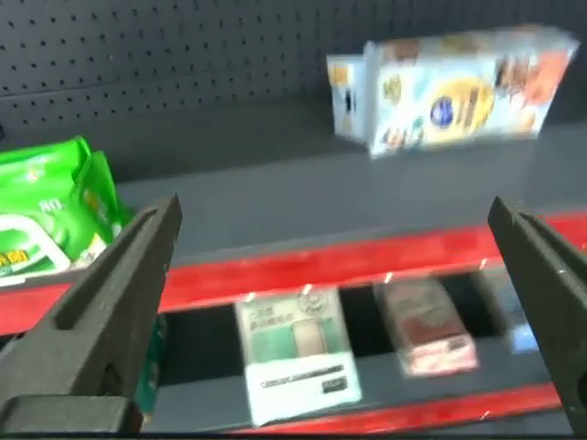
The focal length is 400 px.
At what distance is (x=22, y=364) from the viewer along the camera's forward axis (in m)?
0.07

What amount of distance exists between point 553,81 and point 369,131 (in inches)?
7.64

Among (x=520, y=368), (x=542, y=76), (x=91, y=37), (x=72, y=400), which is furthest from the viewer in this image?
(x=520, y=368)

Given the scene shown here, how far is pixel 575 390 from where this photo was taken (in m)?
0.09

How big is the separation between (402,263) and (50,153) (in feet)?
1.05

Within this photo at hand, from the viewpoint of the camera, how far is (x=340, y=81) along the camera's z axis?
1.446 feet

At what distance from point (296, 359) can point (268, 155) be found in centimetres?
34.2

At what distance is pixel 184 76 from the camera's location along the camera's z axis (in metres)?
0.56

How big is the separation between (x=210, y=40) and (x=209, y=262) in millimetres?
325

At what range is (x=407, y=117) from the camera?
0.42m

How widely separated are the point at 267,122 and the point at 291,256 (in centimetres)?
24.5

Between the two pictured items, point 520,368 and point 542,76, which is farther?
point 520,368

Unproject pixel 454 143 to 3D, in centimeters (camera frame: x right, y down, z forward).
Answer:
(18.4, -8.7, 45.2)

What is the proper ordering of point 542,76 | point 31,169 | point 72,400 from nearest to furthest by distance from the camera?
point 72,400, point 31,169, point 542,76

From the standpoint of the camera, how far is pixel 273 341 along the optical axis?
648 millimetres

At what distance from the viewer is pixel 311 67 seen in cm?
56.4

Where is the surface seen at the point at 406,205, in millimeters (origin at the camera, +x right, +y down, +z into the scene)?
(110, -14, 388)

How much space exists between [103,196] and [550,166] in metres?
0.44

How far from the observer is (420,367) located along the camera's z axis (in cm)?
64.4

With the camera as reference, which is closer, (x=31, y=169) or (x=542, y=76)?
(x=31, y=169)

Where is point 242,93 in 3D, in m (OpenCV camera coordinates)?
(-0.073, -0.182, 0.577)

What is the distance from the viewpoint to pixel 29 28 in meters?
0.52

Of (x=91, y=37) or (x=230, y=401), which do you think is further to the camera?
(x=230, y=401)
